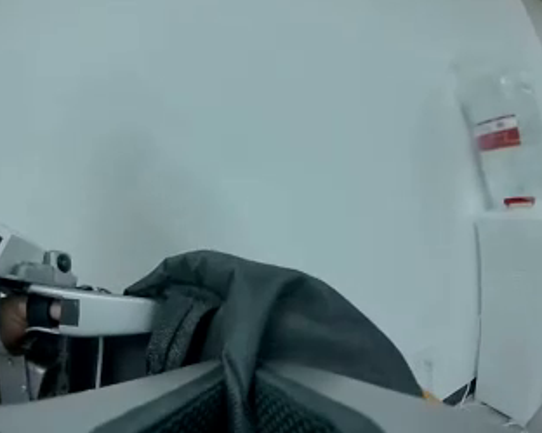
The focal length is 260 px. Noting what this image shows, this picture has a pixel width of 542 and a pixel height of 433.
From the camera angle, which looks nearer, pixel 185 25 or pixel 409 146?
pixel 185 25

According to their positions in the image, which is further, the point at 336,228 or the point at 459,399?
the point at 459,399

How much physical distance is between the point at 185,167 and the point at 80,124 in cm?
31.6

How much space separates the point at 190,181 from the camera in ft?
2.13

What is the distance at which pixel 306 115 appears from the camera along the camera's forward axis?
723 mm

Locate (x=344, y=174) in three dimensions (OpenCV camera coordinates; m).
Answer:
(0.215, -0.121, 0.750)

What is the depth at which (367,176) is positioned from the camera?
0.77 metres

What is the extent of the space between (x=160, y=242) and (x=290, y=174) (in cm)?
39.0

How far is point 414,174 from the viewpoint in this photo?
31.90 inches

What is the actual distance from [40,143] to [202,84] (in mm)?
477

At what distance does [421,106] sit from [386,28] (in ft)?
1.02

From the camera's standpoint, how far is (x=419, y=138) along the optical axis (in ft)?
2.68

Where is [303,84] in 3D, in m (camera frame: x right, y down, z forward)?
(0.098, -0.385, 0.721)

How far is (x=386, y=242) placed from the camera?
2.573 feet

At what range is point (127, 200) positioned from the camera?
2.002ft

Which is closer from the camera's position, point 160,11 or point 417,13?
point 160,11

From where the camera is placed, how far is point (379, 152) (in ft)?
2.55
